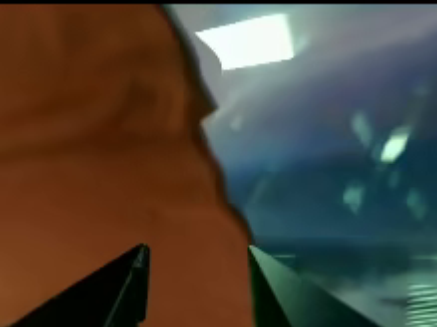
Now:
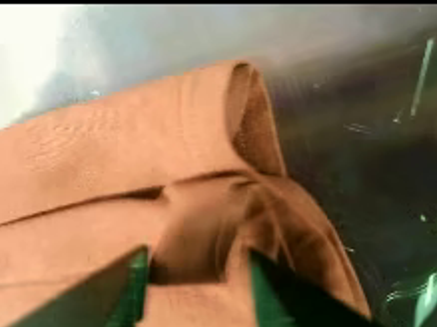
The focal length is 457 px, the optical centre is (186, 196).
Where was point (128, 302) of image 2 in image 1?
on the gripper
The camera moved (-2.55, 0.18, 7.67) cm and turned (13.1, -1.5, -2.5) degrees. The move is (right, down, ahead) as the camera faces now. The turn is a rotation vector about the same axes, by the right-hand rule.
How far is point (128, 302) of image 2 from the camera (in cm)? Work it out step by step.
In image 1: it moves with the camera, so can't triangulate
Depth ≈ 16.7 cm
